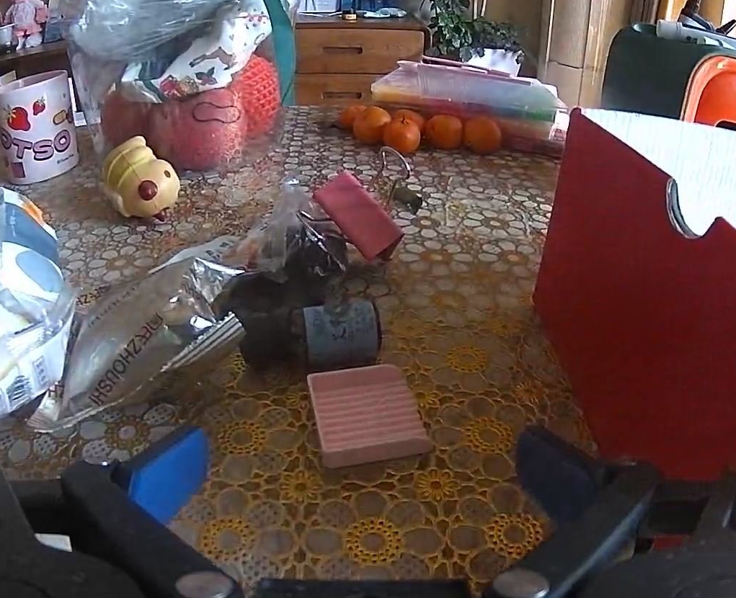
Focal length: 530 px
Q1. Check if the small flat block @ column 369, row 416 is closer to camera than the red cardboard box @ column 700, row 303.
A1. Nope

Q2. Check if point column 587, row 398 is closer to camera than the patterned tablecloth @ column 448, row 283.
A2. Yep

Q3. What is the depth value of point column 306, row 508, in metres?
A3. 0.175 m

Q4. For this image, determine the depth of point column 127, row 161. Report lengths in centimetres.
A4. 33.6 cm

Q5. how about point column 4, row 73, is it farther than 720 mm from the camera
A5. Yep

